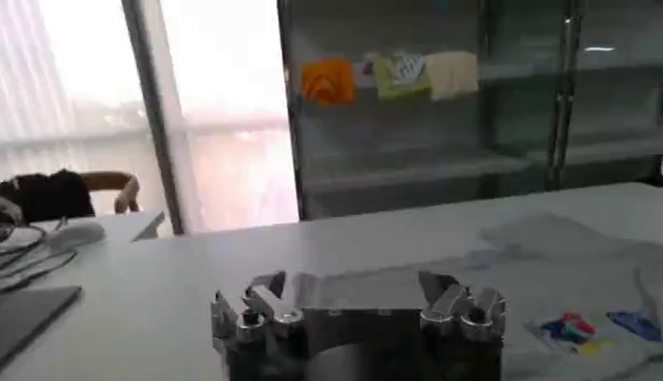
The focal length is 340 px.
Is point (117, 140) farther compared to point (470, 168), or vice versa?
point (117, 140)

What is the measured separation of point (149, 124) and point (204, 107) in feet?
0.97

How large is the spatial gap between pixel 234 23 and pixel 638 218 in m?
1.68

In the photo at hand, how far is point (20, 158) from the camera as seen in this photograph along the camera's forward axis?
69.88 inches

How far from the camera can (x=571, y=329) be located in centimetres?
37.2

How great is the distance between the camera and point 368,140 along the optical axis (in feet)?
5.39

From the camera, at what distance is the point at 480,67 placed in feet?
4.09

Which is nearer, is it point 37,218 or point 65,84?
point 37,218

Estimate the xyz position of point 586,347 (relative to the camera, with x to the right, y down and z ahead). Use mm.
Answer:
(260, 156, 347)

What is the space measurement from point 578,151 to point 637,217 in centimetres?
95.3

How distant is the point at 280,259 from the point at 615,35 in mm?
2019

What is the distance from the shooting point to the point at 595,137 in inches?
64.91

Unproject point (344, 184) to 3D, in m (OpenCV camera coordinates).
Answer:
(0.044, -0.038, 1.284)

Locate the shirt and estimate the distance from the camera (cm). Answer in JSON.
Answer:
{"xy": [580, 281], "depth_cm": 45.8}

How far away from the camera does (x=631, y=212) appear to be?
25.94 inches

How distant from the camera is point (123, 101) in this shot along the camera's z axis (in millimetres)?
1734

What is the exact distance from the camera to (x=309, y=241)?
25.40 inches

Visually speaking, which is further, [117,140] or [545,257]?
[117,140]
